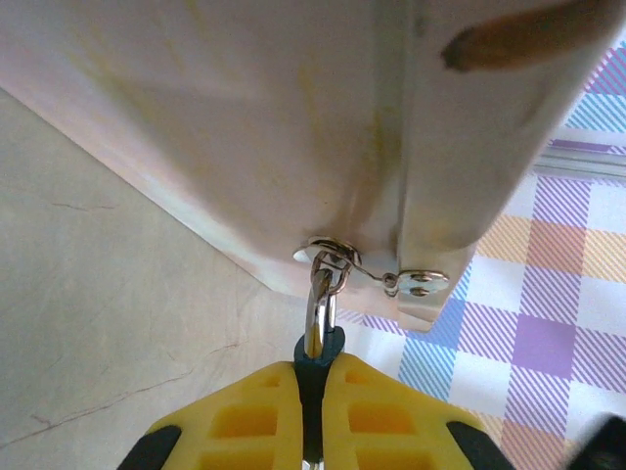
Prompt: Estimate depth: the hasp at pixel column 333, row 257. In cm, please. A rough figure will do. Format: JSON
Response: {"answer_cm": 9}

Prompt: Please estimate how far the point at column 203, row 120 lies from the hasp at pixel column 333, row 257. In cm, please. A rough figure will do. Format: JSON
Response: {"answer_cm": 5}

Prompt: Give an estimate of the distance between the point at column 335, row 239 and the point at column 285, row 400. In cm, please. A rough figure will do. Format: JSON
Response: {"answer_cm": 4}

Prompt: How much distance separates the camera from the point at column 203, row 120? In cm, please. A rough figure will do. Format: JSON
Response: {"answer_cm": 6}

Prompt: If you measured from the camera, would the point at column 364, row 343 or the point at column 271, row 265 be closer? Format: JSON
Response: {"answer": "point at column 271, row 265"}

